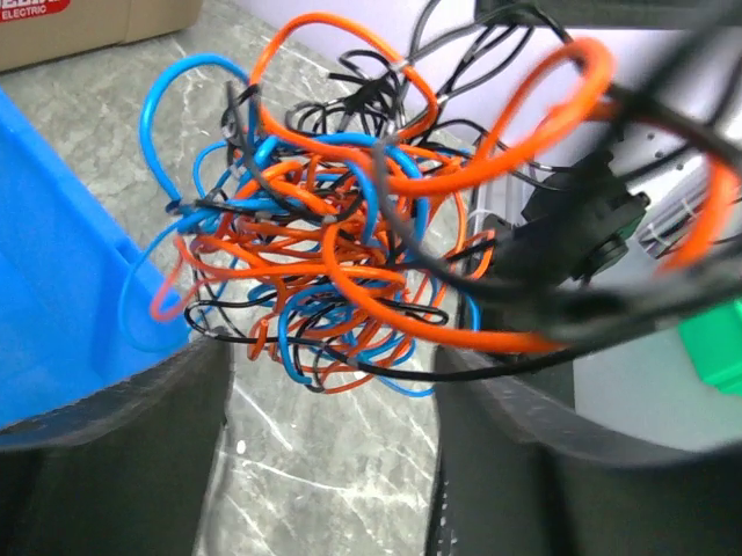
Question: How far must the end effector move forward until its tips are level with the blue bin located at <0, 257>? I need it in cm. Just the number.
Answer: 12.1

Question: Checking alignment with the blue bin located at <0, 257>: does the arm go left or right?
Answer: left

